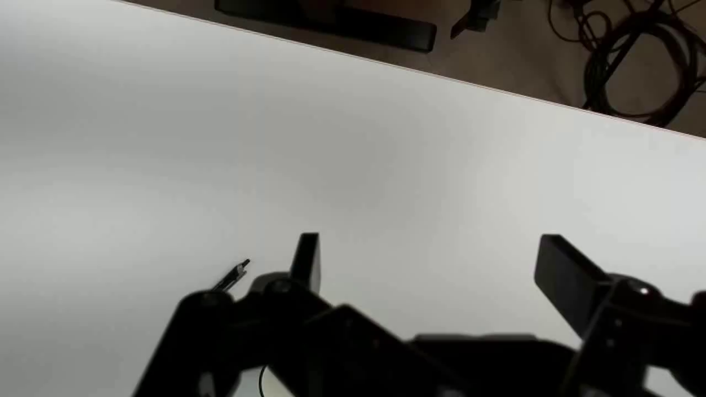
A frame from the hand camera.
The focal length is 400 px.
Measure how far the surface at (x=182, y=227) and the pen at pixel (x=232, y=277) are from each other. [centimetres]
It comes to 8.4 centimetres.
In this image, is the pen at pixel (x=232, y=277) over 30 centimetres away from the camera? Write 1 for yes and 0 for no.
1
Give me the depth of the surface at (x=182, y=227). [centimetres]
The surface at (x=182, y=227) sits about 48.4 centimetres away.
how far away is the surface at (x=305, y=209) from the camera in this shot
[centimetres]
The camera is 47.9 centimetres from the surface at (x=305, y=209).
Tell me the distance from the viewpoint to the surface at (x=318, y=38). [centimetres]
121.0 centimetres from the camera.
The surface at (x=305, y=209) to the surface at (x=62, y=343), how far? [centimetres]
About 36.0 centimetres apart.
Distance from the surface at (x=318, y=38) to the surface at (x=503, y=180)? [centimetres]
About 91.8 centimetres apart.
Depth estimate for the surface at (x=62, y=343), please. [centimetres]
51.5 centimetres from the camera.
